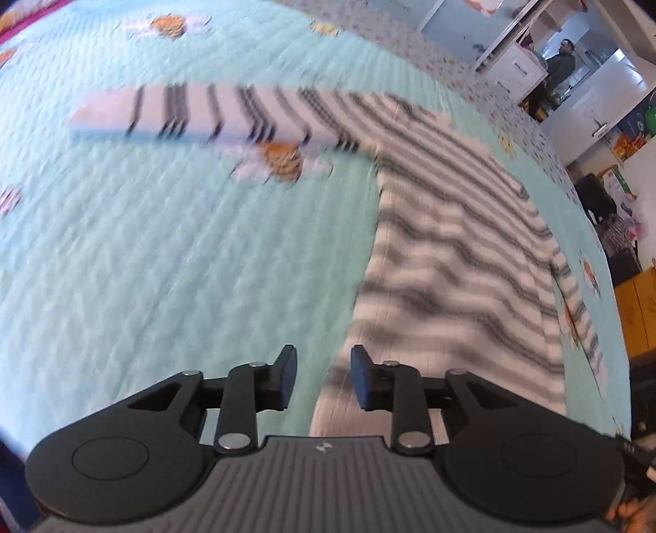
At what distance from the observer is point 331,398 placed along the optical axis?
0.19 metres

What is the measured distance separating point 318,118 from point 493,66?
2304 millimetres

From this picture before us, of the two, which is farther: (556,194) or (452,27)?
(452,27)

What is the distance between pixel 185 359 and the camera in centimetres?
17.6

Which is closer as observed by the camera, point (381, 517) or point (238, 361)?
point (381, 517)

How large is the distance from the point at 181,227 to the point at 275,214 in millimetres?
82

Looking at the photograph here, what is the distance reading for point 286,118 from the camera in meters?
0.30

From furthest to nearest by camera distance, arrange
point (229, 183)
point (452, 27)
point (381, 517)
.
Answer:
point (452, 27)
point (229, 183)
point (381, 517)

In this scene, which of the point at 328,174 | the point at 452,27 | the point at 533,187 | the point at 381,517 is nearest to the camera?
the point at 381,517

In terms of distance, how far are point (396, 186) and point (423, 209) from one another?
0.126 feet

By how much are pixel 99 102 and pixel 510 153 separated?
817mm

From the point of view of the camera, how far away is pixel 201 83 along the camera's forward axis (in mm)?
279

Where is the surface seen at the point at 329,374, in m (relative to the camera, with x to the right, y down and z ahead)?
(0.002, 0.071, 0.208)

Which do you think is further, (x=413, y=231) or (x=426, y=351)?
(x=413, y=231)

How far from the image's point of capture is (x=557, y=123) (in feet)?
6.72

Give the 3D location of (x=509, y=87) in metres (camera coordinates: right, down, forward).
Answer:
(1.428, -1.463, 1.711)

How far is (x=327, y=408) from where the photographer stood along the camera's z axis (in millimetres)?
190

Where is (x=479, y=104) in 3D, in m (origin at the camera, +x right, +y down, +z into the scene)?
(0.461, -0.511, 0.722)

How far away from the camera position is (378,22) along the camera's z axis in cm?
77.2

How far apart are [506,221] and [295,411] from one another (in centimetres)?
40.4

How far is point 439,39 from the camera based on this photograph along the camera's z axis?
64.04 inches

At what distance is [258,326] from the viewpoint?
0.677ft

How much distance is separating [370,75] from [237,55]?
0.25m
